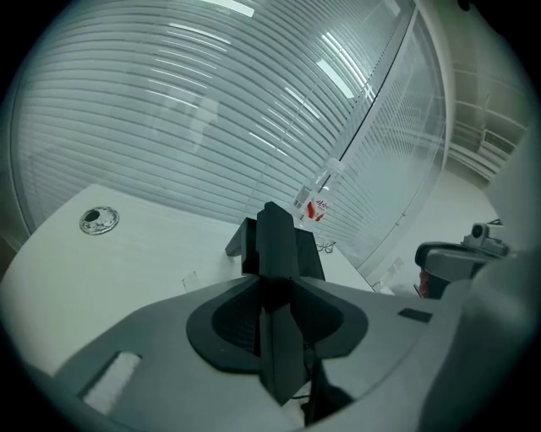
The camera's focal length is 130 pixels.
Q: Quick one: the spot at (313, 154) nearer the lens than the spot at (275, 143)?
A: no
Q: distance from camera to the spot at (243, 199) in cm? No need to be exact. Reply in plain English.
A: Its depth is about 31 cm.
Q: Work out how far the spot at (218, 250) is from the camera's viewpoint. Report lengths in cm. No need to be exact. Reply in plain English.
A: 23 cm from the camera.
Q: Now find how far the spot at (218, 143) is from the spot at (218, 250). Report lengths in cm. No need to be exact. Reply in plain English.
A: They're about 21 cm apart.
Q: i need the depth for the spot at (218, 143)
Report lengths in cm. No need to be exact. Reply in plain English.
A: That's 22 cm.
